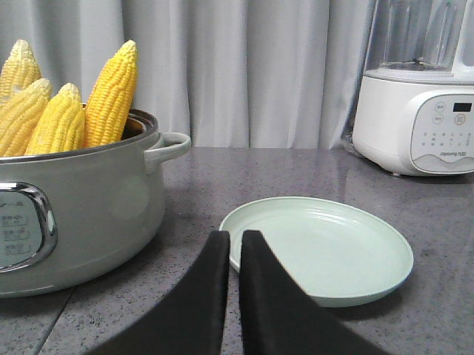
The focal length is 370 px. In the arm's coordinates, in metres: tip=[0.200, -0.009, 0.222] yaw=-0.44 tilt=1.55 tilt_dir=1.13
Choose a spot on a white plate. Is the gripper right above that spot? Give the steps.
White plate: at (344, 255)
Going straight down, the gripper lands: below the image
Gap right in the image: about 0.125 m
Gap up in the image: about 0.232 m
Image right, in the arm's axes = (cos(yaw), sin(yaw)) = (cos(-0.44), sin(-0.44)) = (0.905, -0.426)
Image up, in the arm's axes = (-sin(yaw), cos(yaw)) = (0.426, 0.905)
Move = gap right * image right + gap up * image up = 0.125 * (0.905, -0.426) + 0.232 * (0.426, 0.905) = (0.212, 0.157) m
New position = tip + move = (0.200, -0.009) + (0.212, 0.157) = (0.412, 0.148) m
Length of the move = sqrt(0.212^2 + 0.157^2) = 0.264 m
Lined up (within 0.02 m)? 0.264 >= 0.02, so no
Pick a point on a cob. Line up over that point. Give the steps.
Cob: at (58, 132)
Going straight down, the gripper lands: below the image
Gap right in the image: about -0.170 m
Gap up in the image: about 0.249 m
Image right, in the arm's axes = (cos(yaw), sin(yaw)) = (cos(-0.44), sin(-0.44)) = (0.905, -0.426)
Image up, in the arm's axes = (-sin(yaw), cos(yaw)) = (0.426, 0.905)
Move = gap right * image right + gap up * image up = -0.170 * (0.905, -0.426) + 0.249 * (0.426, 0.905) = (-0.048, 0.298) m
New position = tip + move = (0.200, -0.009) + (-0.048, 0.298) = (0.152, 0.289) m
Length of the move = sqrt((-0.048)^2 + 0.298^2) = 0.302 m
Lined up already (within 0.02 m)? 0.302 >= 0.02, so no
